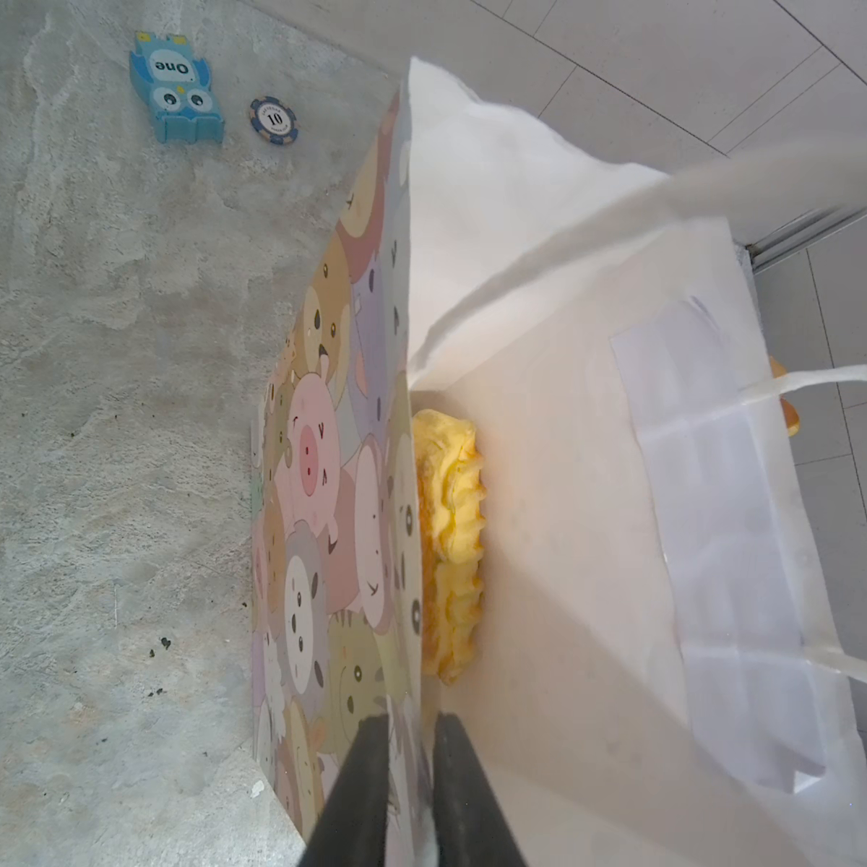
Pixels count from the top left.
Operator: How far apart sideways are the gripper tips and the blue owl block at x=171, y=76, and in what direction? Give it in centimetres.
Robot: Left by 17.1 centimeters.
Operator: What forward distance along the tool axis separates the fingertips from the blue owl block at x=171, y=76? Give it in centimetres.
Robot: ~36.7 centimeters.
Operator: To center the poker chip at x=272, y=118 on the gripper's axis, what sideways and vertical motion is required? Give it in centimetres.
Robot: Left by 11.2 centimeters and up by 13.9 centimeters.
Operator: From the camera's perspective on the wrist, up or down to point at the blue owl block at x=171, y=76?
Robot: Up.
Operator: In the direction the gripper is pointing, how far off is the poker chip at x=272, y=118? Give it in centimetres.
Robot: ~41.0 centimeters.
